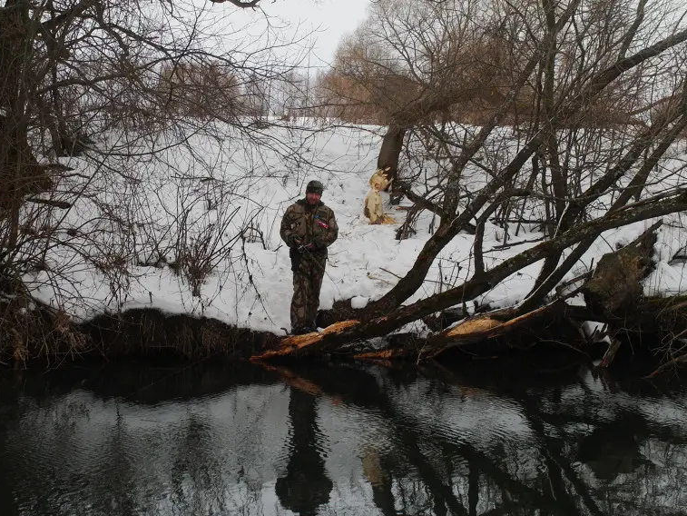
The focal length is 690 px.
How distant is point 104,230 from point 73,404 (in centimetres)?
206

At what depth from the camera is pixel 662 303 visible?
7.96 meters

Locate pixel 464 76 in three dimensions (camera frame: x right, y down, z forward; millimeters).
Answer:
(1687, -2531, 9630)

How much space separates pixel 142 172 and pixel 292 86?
2715 millimetres

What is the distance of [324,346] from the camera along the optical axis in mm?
8124

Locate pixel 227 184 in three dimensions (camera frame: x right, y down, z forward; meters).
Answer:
(-1.56, -0.98, 9.21)

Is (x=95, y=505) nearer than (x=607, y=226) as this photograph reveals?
Yes

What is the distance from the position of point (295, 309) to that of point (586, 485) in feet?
13.5

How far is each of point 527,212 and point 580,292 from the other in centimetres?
377

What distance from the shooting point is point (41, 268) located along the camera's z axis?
753 cm

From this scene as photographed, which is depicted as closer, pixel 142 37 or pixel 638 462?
pixel 638 462

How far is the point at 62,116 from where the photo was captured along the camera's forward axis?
6827mm

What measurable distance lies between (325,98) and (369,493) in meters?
7.90

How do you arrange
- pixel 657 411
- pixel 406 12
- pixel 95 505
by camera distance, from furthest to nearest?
pixel 406 12, pixel 657 411, pixel 95 505

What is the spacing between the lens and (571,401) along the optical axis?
691 cm

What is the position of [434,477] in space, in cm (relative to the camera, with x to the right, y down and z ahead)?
(66, 160, 502)

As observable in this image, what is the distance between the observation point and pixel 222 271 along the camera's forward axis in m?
9.11

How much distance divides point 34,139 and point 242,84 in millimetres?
2199

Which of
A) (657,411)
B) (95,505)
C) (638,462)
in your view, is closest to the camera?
(95,505)

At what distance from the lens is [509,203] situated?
350 inches

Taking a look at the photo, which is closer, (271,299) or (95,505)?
(95,505)

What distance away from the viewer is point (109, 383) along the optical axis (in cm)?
731

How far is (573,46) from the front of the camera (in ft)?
26.6
